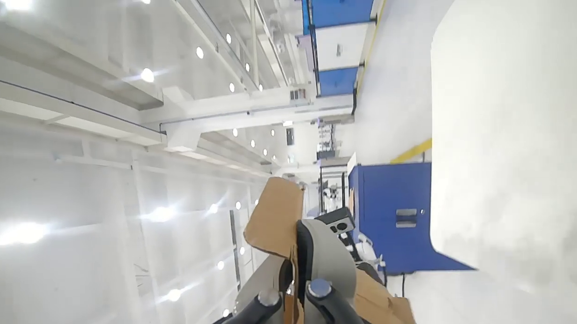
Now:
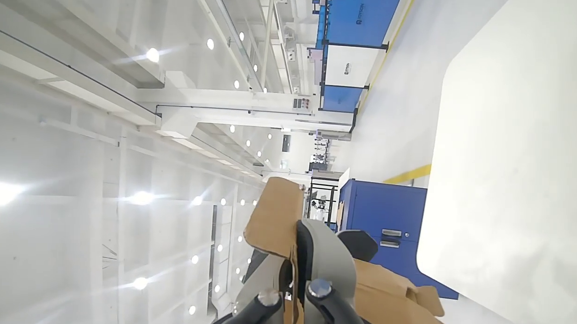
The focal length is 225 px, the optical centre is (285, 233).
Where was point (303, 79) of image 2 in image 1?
[297, 69]
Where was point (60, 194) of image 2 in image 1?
[87, 223]
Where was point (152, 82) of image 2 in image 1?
[152, 102]
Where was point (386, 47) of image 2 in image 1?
[375, 19]
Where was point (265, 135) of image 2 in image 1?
[268, 132]
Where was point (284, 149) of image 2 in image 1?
[289, 143]
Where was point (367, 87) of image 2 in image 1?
[362, 64]
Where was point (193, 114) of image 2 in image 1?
[195, 125]
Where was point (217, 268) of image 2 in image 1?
[243, 270]
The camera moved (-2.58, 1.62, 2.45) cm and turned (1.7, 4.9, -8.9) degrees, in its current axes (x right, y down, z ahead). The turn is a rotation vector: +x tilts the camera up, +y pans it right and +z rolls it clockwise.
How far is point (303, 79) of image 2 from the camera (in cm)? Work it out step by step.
Same point in image 1: (297, 69)
Lens distortion: small
Corrected for the turn = (297, 69) rotated by (-1.7, -4.9, 8.9) degrees = (302, 82)
Parallax in y = 82 - 79 = 3 px, too small to triangulate
Depth by eye ~ 594.5 cm
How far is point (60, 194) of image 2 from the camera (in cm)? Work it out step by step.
Same point in image 1: (87, 223)
Lens distortion: too large to triangulate
Depth by eye ~ 268.8 cm
